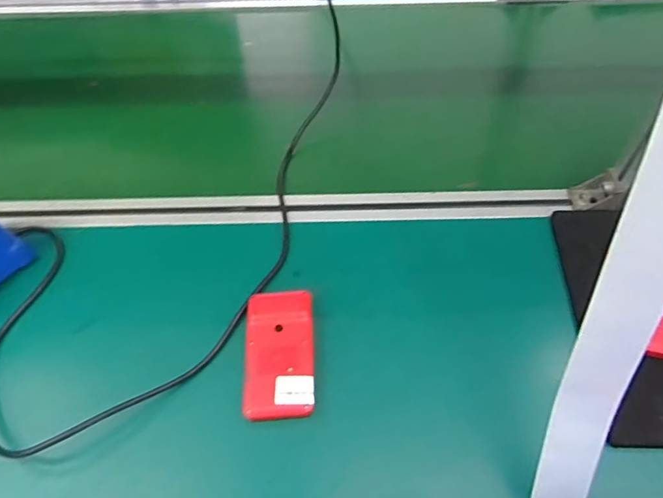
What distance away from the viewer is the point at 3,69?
0.932m

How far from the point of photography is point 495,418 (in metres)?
0.452

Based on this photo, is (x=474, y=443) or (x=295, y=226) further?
(x=295, y=226)

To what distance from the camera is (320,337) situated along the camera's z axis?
0.478 metres

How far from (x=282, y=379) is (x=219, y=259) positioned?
16.8 cm

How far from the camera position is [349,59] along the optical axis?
0.879 metres

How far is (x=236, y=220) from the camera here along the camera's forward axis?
0.563 metres

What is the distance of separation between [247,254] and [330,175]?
0.456 metres

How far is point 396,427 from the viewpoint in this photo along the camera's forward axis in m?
0.441

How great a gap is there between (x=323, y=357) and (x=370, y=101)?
1.841ft

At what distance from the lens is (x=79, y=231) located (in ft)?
1.842

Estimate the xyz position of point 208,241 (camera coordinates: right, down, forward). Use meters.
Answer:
(-0.138, -0.009, 0.556)

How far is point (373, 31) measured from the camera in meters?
0.832

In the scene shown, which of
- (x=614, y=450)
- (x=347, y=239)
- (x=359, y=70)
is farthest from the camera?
(x=359, y=70)

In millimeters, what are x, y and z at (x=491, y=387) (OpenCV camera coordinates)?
(155, 134, 467)

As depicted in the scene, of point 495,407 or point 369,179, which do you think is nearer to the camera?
point 495,407

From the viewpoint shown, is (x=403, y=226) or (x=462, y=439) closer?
(x=462, y=439)

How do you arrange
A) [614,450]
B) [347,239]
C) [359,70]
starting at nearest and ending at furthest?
[614,450] → [347,239] → [359,70]

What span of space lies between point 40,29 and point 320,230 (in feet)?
2.395

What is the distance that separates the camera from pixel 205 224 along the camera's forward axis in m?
0.567

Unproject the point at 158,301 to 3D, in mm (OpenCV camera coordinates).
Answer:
(-185, 56, 532)

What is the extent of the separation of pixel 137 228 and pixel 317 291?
228 millimetres

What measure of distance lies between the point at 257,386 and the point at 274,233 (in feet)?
0.572
